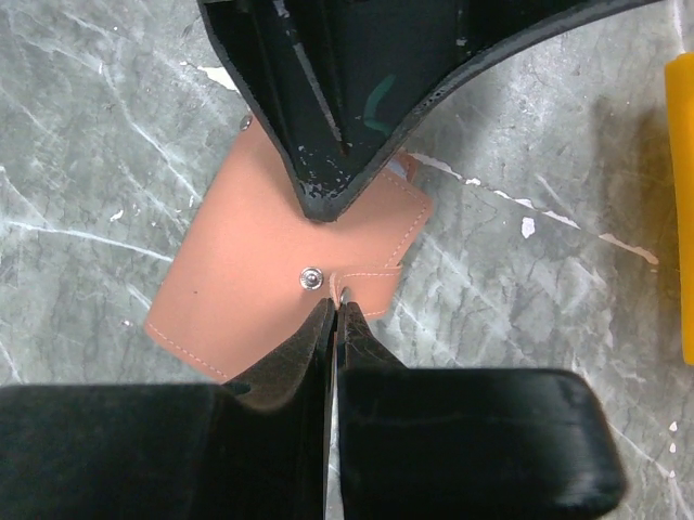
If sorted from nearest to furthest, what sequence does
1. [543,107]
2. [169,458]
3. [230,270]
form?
1. [169,458]
2. [230,270]
3. [543,107]

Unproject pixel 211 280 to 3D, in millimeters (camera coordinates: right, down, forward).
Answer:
(-54, 9, 160)

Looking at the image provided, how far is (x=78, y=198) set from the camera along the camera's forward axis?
0.176 meters

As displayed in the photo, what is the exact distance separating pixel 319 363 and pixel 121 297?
128mm

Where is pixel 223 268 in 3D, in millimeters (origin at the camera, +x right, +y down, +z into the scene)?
(-49, 4, 160)

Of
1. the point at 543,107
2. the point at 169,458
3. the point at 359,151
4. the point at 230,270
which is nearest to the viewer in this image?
the point at 169,458

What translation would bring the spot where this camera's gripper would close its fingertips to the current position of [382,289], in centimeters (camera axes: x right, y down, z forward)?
(1.4, -0.4, 2.1)

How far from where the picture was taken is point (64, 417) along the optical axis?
0.032m

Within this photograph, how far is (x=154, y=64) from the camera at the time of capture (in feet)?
0.563

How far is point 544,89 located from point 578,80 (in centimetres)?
1.5

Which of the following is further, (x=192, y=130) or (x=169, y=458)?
(x=192, y=130)

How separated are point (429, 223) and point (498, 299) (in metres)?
0.046

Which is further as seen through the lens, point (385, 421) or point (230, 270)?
point (230, 270)

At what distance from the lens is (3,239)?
176 mm

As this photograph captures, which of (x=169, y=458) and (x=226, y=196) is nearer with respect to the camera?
(x=169, y=458)

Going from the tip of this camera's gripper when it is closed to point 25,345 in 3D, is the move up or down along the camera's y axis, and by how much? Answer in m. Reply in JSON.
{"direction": "down", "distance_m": 0.021}

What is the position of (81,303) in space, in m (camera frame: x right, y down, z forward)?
(-0.117, 0.020, 0.180)

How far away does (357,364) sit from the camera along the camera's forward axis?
3.48 inches

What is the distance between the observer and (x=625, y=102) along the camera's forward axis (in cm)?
18.3

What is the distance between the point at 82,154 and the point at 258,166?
7.8 centimetres

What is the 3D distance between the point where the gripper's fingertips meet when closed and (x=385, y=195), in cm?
4.7

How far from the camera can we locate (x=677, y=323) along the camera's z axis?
0.196m

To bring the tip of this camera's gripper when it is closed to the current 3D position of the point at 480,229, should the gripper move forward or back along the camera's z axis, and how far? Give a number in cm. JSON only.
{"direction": "forward", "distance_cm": 3.6}

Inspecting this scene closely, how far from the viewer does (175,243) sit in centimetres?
18.0

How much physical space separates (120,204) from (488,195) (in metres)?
0.156

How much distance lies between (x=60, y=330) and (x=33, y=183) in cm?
6.3

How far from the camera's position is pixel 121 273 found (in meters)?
0.180
